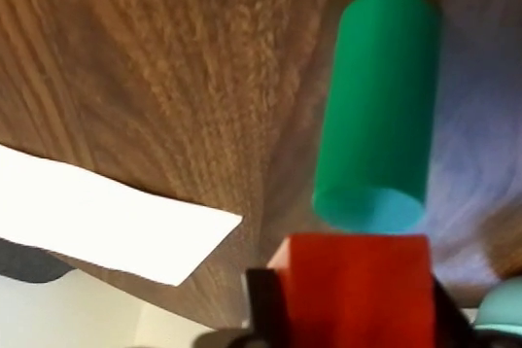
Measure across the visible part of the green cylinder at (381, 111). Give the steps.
True size ~ 2.7 cm
Endpoints: (325, 106), (432, 117)
Apparent size = sqrt((432 - 325)**2 + (117 - 106)**2) = 108 px
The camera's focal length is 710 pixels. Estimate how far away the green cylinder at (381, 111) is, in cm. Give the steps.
Depth = focal length * true size / apparent size = 710 * 2.7 / 108 = 17.8 cm
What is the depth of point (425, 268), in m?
0.14
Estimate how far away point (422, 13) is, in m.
0.19
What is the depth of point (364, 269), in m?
0.14
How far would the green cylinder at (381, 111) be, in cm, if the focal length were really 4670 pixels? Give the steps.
Depth = focal length * true size / apparent size = 4670 * 2.7 / 108 = 116.8 cm
